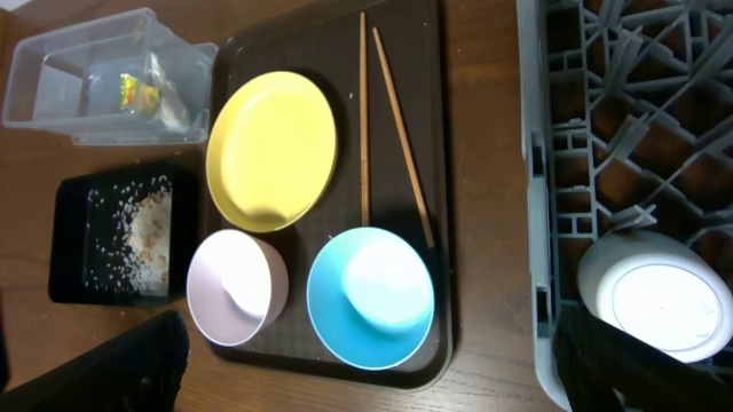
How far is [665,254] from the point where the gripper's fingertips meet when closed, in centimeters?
20.0

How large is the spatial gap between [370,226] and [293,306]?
0.125 m

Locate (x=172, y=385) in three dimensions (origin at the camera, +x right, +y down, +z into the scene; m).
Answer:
(-0.048, 0.046, 0.093)

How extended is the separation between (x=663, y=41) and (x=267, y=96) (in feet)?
1.243

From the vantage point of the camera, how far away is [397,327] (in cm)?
34.6

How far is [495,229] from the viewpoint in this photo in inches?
12.77

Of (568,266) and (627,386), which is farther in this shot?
(568,266)

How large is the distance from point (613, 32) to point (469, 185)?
16.3 centimetres

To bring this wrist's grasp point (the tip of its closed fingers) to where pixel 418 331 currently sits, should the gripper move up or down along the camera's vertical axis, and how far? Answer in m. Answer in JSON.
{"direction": "down", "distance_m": 0.075}

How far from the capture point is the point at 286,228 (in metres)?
0.418

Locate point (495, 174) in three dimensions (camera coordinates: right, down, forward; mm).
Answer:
(117, -26, 329)

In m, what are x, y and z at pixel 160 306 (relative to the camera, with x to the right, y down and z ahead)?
(-0.259, 0.131, 0.473)

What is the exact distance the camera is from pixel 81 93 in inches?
24.39

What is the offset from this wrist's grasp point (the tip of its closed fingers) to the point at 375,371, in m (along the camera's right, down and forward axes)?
(0.012, 0.125, 0.259)

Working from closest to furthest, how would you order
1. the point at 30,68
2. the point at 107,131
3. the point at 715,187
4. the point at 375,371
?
the point at 715,187 → the point at 375,371 → the point at 107,131 → the point at 30,68

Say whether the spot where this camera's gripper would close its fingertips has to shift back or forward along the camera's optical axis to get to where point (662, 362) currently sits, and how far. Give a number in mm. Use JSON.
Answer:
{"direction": "back", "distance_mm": 31}

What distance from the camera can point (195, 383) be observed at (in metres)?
0.455

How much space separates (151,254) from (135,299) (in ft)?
0.218

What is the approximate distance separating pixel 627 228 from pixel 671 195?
4.0 cm

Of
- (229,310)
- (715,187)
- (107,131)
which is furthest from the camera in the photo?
(107,131)

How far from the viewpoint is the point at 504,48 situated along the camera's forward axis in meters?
0.337

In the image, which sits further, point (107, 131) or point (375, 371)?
point (107, 131)

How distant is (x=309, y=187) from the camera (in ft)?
1.339

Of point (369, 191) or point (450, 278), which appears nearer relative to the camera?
point (450, 278)

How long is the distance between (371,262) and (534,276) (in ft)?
0.561

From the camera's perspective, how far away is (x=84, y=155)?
61.6 centimetres

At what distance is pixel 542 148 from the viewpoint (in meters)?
0.240
